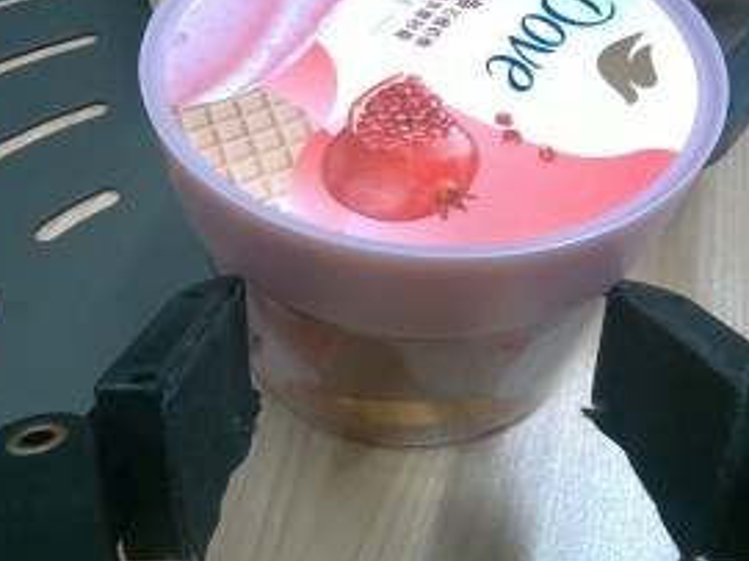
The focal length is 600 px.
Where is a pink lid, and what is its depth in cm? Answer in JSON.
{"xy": [438, 128], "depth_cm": 8.0}
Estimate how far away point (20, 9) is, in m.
0.23
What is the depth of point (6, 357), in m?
0.14
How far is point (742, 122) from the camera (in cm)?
11.4
